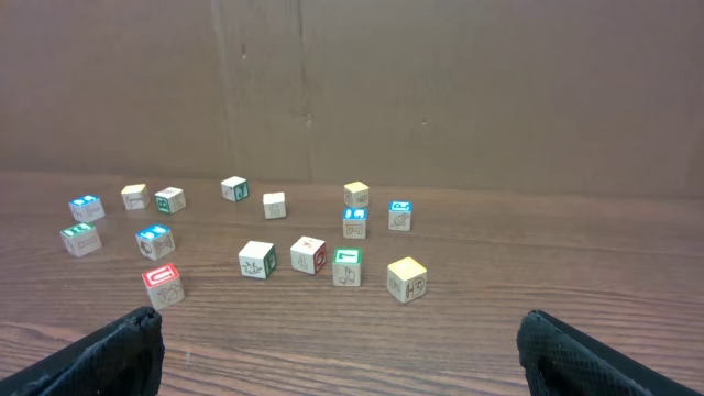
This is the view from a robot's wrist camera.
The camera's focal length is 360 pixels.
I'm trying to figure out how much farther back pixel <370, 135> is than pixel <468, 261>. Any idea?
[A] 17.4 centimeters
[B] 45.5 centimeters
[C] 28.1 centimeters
[A]
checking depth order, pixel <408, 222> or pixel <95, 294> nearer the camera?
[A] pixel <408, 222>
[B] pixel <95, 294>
[B]
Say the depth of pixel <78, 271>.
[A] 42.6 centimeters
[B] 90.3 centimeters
[A]
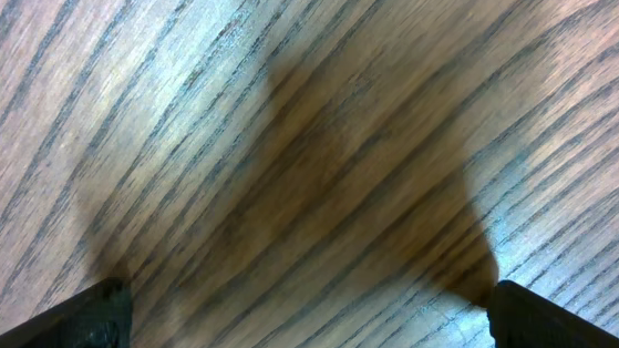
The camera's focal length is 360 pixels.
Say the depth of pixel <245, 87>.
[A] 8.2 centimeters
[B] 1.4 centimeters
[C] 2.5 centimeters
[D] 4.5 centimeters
[A]
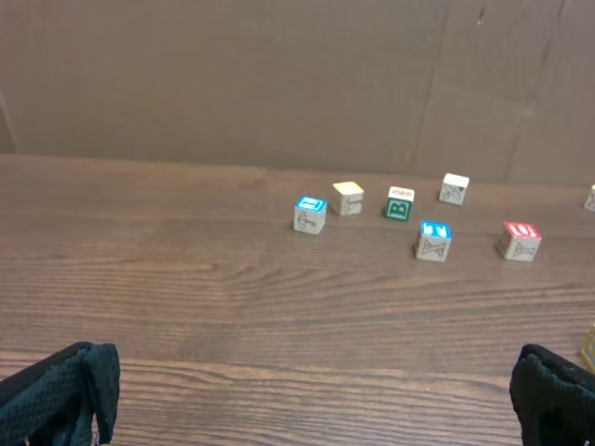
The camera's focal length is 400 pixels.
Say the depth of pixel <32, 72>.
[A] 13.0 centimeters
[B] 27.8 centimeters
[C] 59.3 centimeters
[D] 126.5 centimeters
[C]
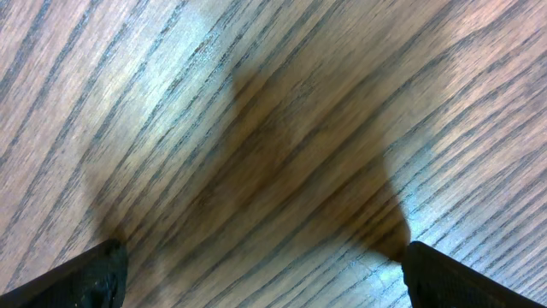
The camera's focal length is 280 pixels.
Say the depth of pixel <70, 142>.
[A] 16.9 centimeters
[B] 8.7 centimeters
[B]
